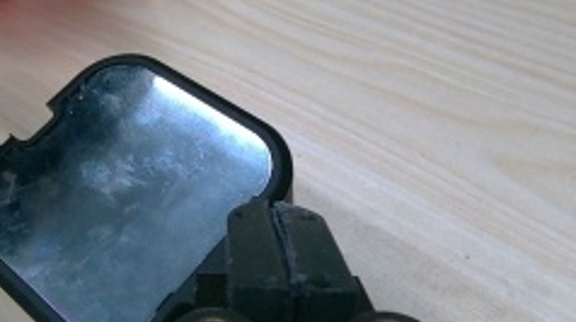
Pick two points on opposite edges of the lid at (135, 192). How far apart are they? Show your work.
Real size ≈ 7.4 cm
Edges: (22, 306), (226, 102)
Apparent size = √((226 − 22)² + (306 − 102)²) = 288 px
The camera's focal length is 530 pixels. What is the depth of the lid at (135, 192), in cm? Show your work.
Distance from the camera = focal length × real size / apparent size = 530 × 7.4 / 288 = 13.6 cm
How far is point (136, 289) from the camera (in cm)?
12.5
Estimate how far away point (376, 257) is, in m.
0.21
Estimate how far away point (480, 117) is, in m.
0.23
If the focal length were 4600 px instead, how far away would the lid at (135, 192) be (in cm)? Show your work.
Distance from the camera = focal length × real size / apparent size = 4600 × 7.4 / 288 = 118.2 cm
